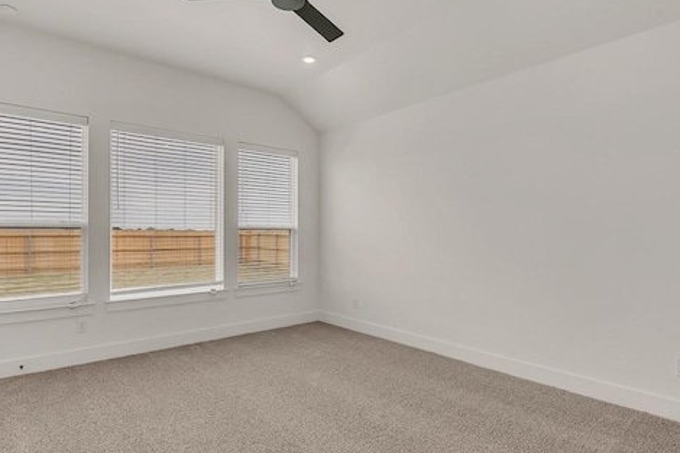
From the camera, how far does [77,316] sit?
3.78m

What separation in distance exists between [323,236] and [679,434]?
13.2 ft

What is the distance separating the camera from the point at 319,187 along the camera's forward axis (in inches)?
227

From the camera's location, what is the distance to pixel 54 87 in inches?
145

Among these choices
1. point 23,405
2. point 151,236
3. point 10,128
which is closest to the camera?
point 23,405

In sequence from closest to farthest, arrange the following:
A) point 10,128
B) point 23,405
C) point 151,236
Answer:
point 23,405 → point 10,128 → point 151,236

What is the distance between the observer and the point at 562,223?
11.3 ft

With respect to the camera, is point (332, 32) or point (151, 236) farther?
point (151, 236)

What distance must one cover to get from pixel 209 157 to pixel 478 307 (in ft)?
10.6

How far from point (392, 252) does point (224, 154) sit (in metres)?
2.21

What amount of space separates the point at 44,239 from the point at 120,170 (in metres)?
0.92

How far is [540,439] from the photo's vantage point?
253 centimetres

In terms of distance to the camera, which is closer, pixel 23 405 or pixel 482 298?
pixel 23 405

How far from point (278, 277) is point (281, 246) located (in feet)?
1.29

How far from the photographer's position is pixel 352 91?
15.5ft

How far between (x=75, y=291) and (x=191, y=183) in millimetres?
1554

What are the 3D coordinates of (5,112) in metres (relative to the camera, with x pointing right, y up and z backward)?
(-2.76, 0.94, -3.45)

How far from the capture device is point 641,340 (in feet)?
9.84

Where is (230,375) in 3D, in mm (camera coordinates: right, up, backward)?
(-940, -1281, -3555)

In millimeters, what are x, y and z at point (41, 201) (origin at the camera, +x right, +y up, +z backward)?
(-2609, 210, -3636)

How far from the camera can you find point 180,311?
443 centimetres

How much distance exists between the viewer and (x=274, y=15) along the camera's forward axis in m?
3.37
